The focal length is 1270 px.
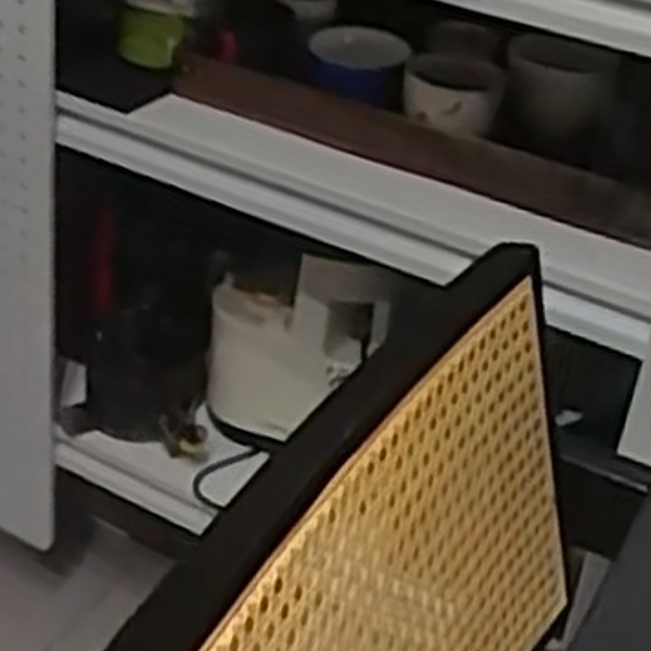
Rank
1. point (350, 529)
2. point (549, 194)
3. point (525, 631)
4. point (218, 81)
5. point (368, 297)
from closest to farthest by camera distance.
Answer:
point (350, 529)
point (525, 631)
point (549, 194)
point (218, 81)
point (368, 297)

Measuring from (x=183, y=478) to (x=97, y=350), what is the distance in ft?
0.669

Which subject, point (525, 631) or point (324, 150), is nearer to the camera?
point (525, 631)

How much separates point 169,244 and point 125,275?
68 millimetres

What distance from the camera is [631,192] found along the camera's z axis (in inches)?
37.91

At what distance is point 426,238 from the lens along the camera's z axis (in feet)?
3.276

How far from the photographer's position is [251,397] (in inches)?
50.90

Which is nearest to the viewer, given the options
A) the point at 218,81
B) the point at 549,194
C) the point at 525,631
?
the point at 525,631

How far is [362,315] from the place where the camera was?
122.2 cm

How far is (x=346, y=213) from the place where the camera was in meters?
1.028

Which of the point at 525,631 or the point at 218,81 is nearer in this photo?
the point at 525,631

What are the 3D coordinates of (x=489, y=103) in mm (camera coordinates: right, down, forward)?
(131, -178, 1017)

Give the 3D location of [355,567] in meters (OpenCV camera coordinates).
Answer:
(0.014, 0.111, 0.596)

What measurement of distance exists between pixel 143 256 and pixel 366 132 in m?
0.370

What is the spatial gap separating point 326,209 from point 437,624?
44.0cm

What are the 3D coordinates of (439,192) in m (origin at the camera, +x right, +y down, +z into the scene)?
(0.094, -0.109, 1.048)

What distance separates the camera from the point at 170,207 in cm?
129.1

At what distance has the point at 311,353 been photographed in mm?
1247

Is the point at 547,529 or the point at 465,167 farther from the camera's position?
the point at 465,167

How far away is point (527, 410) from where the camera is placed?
758mm

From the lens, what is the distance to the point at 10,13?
1074 mm

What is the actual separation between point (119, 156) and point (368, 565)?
0.596m

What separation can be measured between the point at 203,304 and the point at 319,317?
154mm
